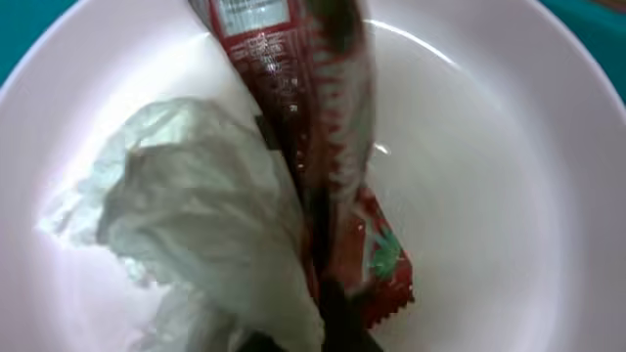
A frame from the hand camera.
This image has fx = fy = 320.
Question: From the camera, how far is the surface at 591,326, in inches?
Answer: 3.5

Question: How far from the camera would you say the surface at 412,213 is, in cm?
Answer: 9.8

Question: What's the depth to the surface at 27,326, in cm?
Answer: 9.0

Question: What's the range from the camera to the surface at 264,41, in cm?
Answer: 9.2

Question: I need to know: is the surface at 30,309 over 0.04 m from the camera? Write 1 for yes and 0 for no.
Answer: 1

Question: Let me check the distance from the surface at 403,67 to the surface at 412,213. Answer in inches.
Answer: 1.7

